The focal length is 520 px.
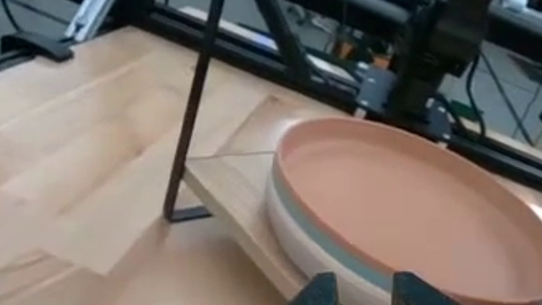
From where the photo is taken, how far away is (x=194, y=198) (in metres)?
0.39

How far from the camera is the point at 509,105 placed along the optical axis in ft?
10.91

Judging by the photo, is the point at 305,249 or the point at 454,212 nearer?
the point at 305,249

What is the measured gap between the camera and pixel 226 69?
65.5cm

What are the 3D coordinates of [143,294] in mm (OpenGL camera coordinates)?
(-71, -81, -295)

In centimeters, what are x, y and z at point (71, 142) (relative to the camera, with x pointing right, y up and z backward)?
(-15.0, 0.7, -41.2)

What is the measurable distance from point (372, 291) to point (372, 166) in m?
0.14

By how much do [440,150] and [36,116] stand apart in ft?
1.03

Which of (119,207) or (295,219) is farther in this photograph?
(119,207)

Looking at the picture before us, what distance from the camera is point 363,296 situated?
0.797 feet

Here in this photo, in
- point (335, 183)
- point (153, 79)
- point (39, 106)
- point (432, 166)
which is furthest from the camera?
point (153, 79)

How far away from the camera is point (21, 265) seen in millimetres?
290

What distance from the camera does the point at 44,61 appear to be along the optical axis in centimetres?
51.9

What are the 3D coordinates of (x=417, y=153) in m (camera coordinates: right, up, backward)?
(0.112, -0.001, -0.388)

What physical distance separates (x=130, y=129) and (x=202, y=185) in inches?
6.05

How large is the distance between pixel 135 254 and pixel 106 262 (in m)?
0.02

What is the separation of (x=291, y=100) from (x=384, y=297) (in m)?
0.41

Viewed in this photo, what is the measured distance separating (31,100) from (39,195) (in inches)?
5.18

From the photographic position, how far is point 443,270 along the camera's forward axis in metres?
0.28

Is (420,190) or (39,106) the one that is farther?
(39,106)

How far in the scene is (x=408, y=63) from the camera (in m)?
0.61

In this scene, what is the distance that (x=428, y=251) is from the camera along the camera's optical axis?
29.3cm

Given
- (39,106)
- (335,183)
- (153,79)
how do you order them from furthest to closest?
1. (153,79)
2. (39,106)
3. (335,183)
